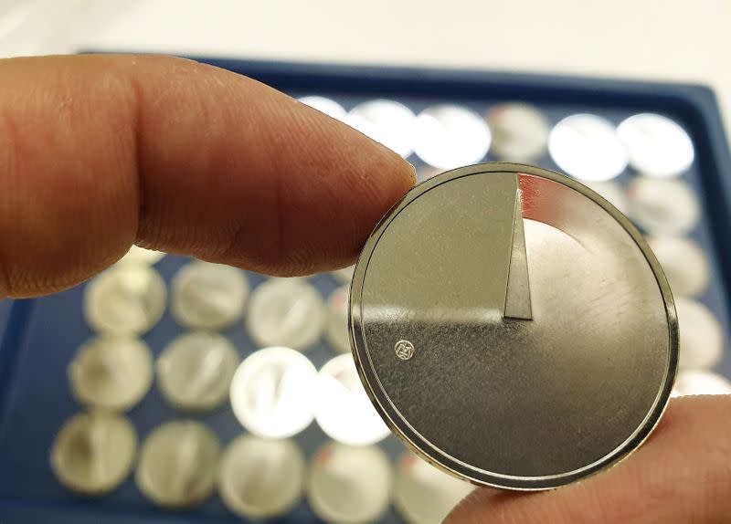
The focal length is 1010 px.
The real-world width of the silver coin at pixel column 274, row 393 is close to 1.3 inches.
